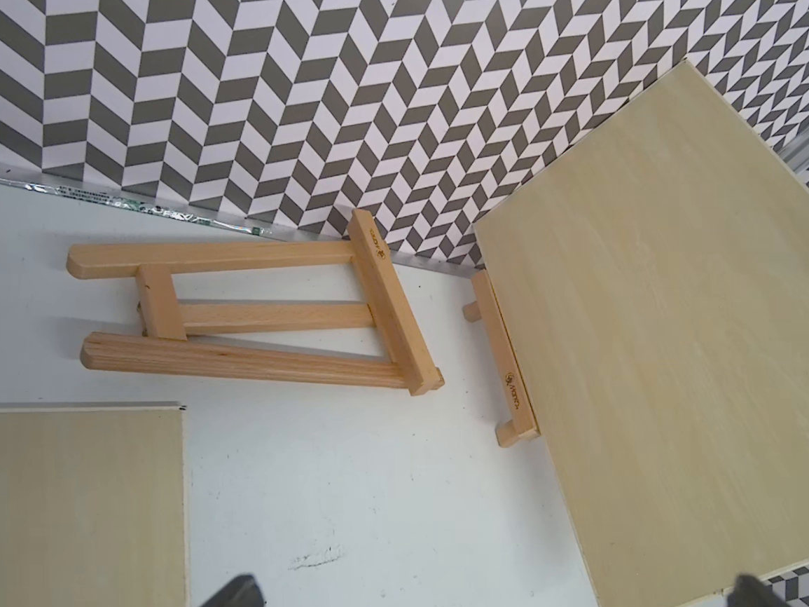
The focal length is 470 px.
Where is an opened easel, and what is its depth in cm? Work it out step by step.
Location: (508, 366)
Edges: (476, 271), (519, 440)
Apparent span = sqrt((519 - 476)^2 + (440 - 271)^2) = 174 px
Physical span: about 20.9 cm
Distance = focal length * physical span / apparent span = 470 * 20.9 / 174 = 56.5 cm
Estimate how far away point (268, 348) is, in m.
0.422
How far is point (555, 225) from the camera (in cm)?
53.9
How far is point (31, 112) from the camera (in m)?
0.346
